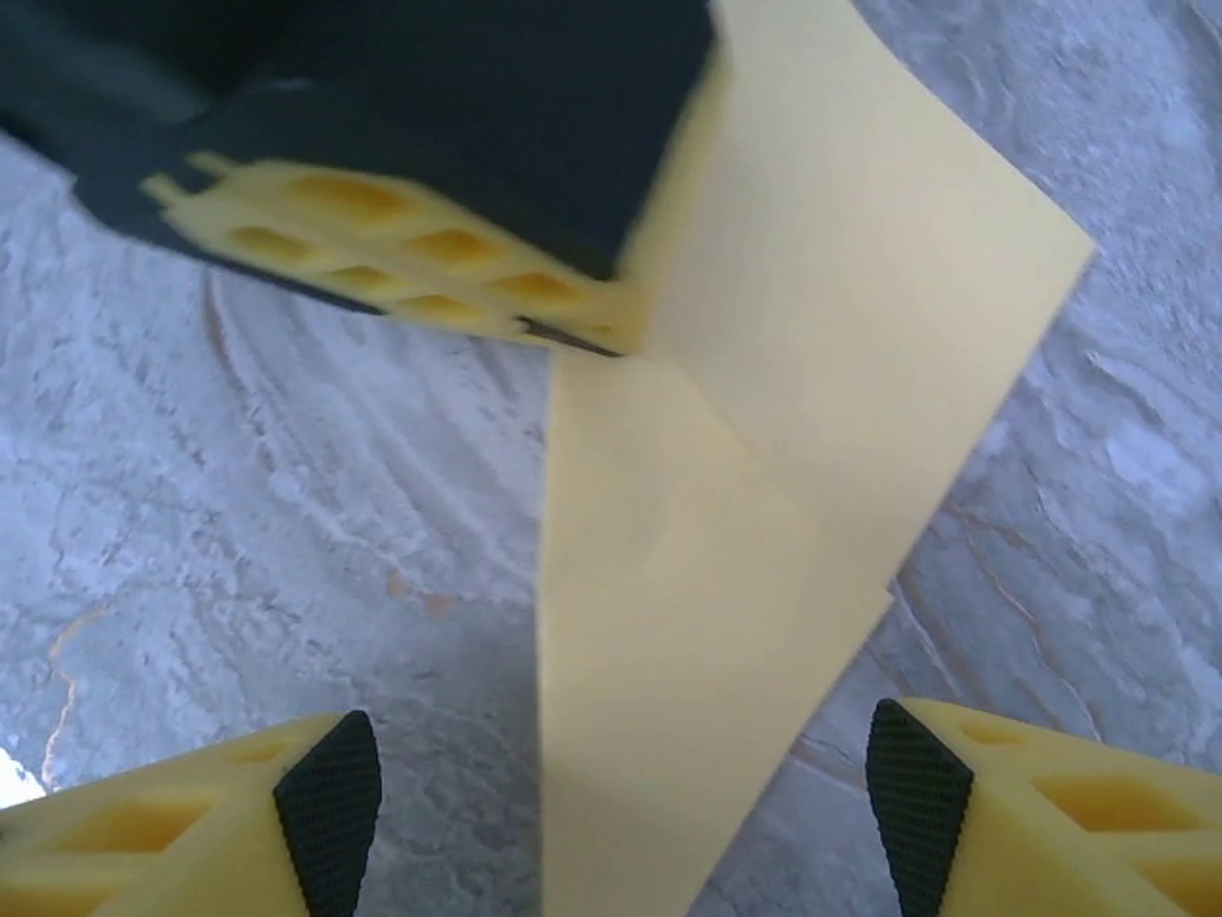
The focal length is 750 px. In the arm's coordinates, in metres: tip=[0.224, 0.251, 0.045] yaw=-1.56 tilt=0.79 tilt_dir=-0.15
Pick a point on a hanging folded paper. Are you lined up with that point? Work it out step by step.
Hanging folded paper: pixel (707, 631)
Spot straight below the gripper: (590, 737)
Gap right in the picture ≈ 0.021 m
Gap up in the picture ≈ 0.018 m
Picture right, in the arm's axes = (cos(yaw), sin(yaw)) = (cos(-1.56), sin(-1.56)) = (0.011, -1.000)
Picture up, in the arm's axes = (-sin(yaw), cos(yaw)) = (1.000, 0.011)
Move = gap right · picture right + gap up · picture up = 0.021 · (0.011, -1.000) + 0.018 · (1.000, 0.011) = (0.018, -0.021) m
Target = tip + move = (0.224, 0.251) + (0.018, -0.021) = (0.242, 0.230) m
Length of the move = √(0.018² + (-0.021)²) = 0.028 m
Lined up (within 0.02 m)? 0.028 ≥ 0.02, so no
